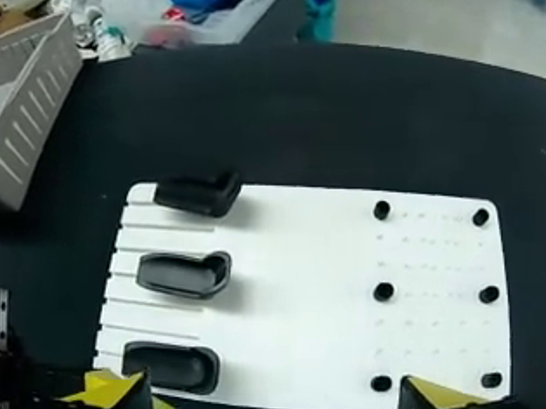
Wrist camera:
**Question:** How far is the board at [302, 278] from me, looking through this camera? No need to be exact. Don't use digits.
**Answer:** twenty-four centimetres

**Question:** Depth reading at the point at [472, 220]? No need to be exact. Don't use digits.
**Answer:** twenty-five centimetres

**Question:** What's the depth to the point at [14, 30]? No need to be exact. Don't use digits.
**Answer:** thirty-five centimetres

